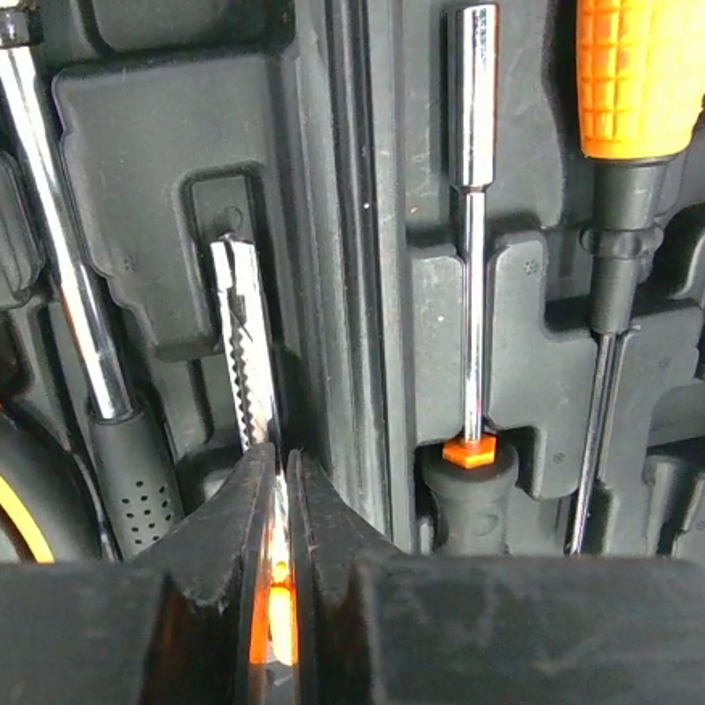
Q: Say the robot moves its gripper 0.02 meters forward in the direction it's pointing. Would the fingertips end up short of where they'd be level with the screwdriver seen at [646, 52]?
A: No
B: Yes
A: B
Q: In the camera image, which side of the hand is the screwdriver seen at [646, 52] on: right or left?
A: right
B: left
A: A
